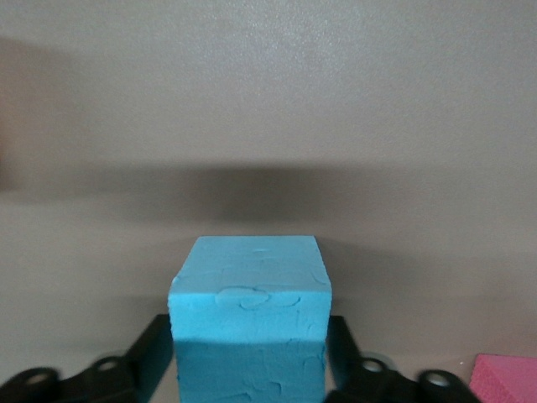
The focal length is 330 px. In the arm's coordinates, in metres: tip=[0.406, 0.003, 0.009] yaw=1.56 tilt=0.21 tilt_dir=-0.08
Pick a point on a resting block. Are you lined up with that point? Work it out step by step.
Resting block: pixel (250, 298)
Spot straight below the gripper: (250, 328)
Gap right in the image ≈ 0.005 m
Gap up in the image ≈ 0.041 m
Image right, in the arm's axes = (cos(yaw), sin(yaw)) = (cos(1.56), sin(1.56)) = (0.011, 1.000)
Image up, in the arm's axes = (-sin(yaw), cos(yaw)) = (-1.000, 0.011)
Move = gap right × image right + gap up × image up = 0.005 × (0.011, 1.000) + 0.041 × (-1.000, 0.011) = (-0.041, 0.005) m
New position = tip + move = (0.406, 0.003) + (-0.041, 0.005) = (0.365, 0.008) m
Distance to move = √((-0.041)² + 0.005²) = 0.041 m
Lined up (within 0.02 m)? 0.041 ≥ 0.02, so no
